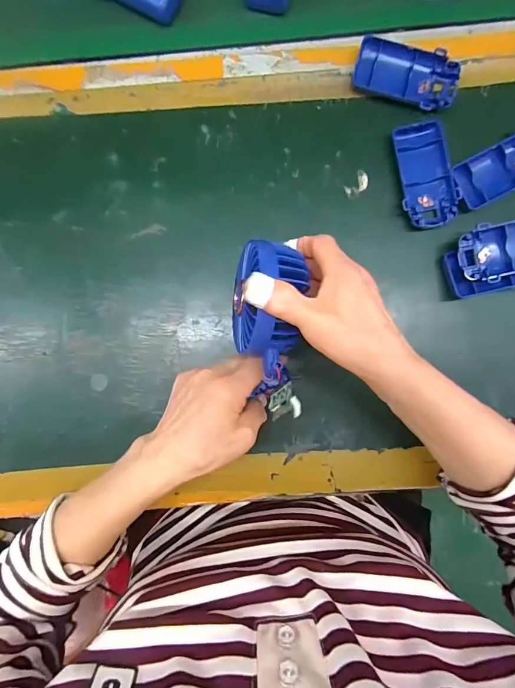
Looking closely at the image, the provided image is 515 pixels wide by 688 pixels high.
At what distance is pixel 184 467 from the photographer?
0.261 m

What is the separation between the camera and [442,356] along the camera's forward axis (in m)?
0.351

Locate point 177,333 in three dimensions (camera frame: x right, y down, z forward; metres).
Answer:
(-0.077, -0.010, 0.357)

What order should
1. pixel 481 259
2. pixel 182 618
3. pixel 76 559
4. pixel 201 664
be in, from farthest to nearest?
pixel 481 259, pixel 76 559, pixel 182 618, pixel 201 664

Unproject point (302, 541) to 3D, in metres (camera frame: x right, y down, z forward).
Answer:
(0.034, 0.147, 0.275)

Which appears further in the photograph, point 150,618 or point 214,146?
point 214,146

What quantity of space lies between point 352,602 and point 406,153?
36.6 centimetres

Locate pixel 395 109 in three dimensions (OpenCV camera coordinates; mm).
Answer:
(133, -227, 359)

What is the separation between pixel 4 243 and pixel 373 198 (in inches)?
14.20

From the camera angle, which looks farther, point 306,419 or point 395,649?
point 306,419

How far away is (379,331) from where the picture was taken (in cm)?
23.9

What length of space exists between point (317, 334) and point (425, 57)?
1.005 ft

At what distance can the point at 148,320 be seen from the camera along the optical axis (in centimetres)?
36.2

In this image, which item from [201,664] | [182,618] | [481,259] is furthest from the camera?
[481,259]

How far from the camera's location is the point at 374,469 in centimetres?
35.3

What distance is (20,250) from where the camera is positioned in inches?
14.17

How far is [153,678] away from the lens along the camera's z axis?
206mm

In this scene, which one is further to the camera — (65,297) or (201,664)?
(65,297)

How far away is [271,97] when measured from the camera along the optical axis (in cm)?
35.4

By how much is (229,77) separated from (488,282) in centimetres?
31.0

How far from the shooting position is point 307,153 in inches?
14.04

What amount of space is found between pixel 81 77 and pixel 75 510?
396mm

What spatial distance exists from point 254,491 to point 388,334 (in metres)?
0.206
